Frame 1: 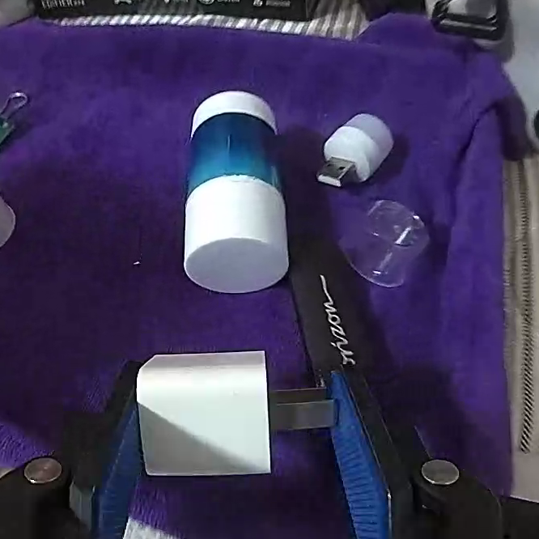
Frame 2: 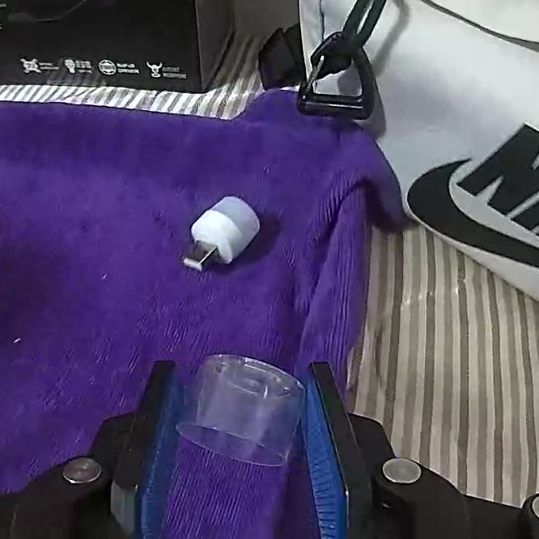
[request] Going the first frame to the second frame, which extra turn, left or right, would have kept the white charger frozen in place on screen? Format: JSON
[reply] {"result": "left"}
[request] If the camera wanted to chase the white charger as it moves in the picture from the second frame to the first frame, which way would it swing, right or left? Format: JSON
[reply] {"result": "right"}
